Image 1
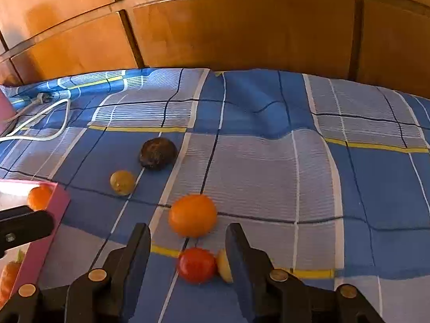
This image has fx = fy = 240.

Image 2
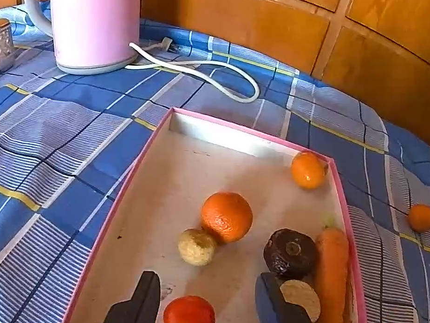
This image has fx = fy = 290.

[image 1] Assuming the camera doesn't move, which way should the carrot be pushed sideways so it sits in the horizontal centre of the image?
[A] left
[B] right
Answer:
B
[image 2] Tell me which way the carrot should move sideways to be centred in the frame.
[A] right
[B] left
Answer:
B
